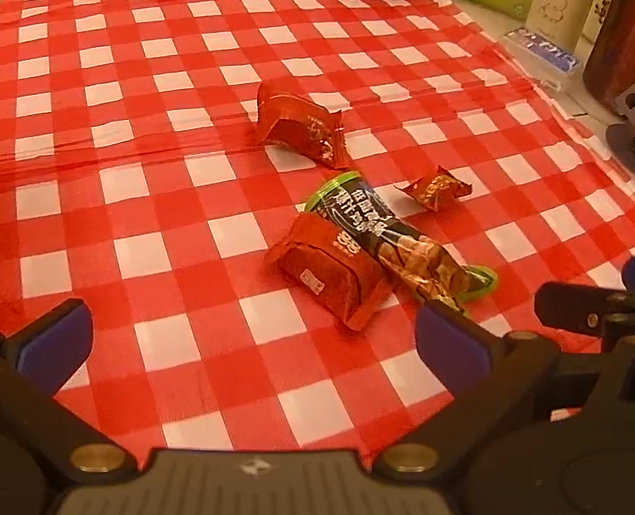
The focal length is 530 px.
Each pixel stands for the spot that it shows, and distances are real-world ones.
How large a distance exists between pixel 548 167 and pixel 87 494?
40.5cm

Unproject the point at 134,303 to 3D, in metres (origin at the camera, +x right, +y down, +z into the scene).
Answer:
(-0.092, 0.025, 0.260)

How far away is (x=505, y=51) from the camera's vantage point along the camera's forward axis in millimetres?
476

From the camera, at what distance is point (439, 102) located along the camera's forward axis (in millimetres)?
413

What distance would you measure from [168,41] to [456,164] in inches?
10.38

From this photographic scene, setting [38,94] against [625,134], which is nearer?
[38,94]

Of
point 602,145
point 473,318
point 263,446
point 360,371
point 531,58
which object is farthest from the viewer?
point 531,58

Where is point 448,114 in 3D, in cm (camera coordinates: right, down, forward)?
(10.6, -11.1, 40.6)

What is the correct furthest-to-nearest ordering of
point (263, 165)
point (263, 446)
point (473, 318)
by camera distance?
point (263, 165), point (473, 318), point (263, 446)

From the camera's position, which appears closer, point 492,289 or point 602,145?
point 492,289

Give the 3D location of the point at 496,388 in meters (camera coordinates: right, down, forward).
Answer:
(0.029, 0.022, 0.082)

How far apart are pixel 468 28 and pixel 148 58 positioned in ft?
1.087

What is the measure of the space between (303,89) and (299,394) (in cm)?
25.0

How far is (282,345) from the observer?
0.260 meters

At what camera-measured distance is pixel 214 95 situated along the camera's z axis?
1.233 feet

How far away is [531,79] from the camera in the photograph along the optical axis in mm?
459

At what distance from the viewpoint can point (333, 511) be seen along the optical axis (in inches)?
2.21

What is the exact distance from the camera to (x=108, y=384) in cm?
23.0

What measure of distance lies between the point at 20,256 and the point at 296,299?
0.154 m

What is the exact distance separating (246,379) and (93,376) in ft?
0.236

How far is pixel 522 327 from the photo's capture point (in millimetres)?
290

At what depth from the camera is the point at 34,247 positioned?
0.266 metres

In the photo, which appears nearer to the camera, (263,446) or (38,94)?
(263,446)
